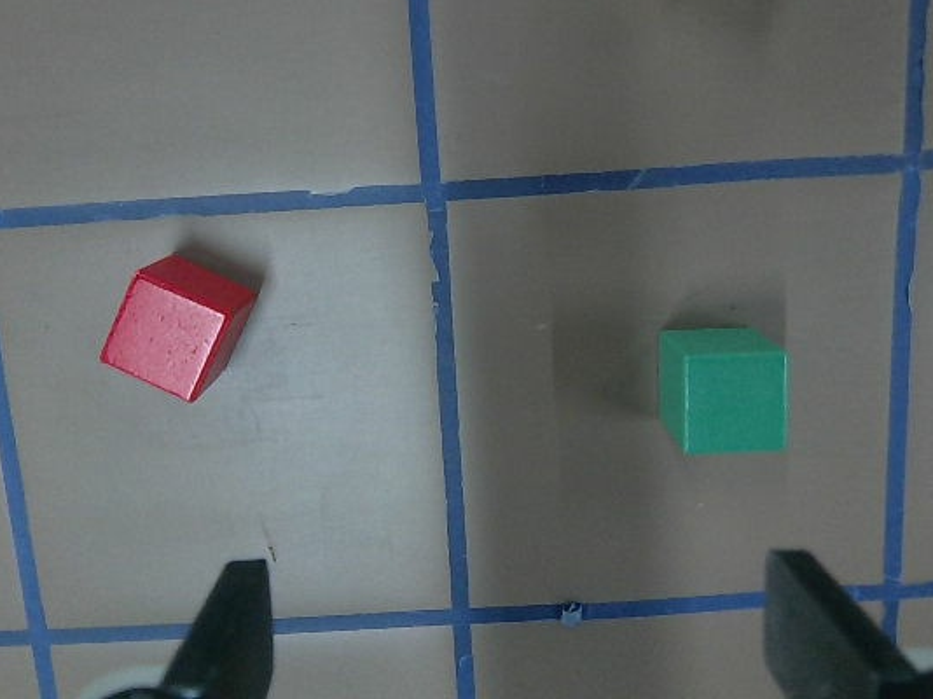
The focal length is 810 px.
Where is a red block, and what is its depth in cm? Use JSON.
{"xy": [179, 324], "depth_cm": 37.4}
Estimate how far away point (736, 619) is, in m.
0.45
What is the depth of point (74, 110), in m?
0.41
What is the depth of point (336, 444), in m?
0.44
